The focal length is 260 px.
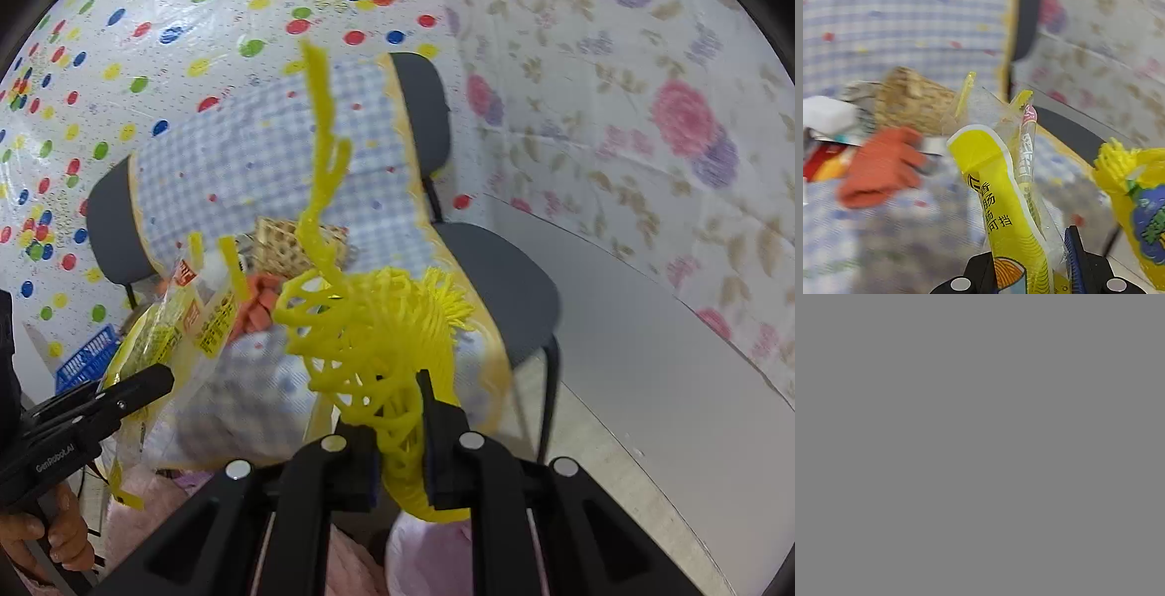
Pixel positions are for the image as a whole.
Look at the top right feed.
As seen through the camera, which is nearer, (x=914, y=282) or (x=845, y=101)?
(x=914, y=282)

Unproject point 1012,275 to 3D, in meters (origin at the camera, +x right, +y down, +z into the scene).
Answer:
(0.008, 0.042, 0.079)

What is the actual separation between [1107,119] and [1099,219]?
44.3 cm

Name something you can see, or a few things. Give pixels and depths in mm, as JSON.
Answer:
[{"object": "yellow sausage wrapper", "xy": [1009, 246], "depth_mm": 82}]

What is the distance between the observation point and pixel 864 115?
39.8 centimetres

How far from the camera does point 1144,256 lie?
16.2 cm

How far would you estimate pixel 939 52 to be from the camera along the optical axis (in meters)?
0.484

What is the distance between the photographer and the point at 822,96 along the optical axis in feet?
1.235

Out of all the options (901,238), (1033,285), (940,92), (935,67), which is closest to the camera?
(1033,285)

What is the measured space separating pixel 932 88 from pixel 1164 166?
0.296 m

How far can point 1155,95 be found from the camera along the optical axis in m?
0.537

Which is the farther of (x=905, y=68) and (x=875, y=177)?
(x=905, y=68)

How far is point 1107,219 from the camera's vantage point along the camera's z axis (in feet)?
1.017

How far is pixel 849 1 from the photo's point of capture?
353mm

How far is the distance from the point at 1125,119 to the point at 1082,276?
0.656m

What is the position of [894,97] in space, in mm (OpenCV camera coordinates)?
(-125, -69, 340)

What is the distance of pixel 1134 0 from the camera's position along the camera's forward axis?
0.504 metres

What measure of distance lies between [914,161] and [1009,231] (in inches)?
10.07
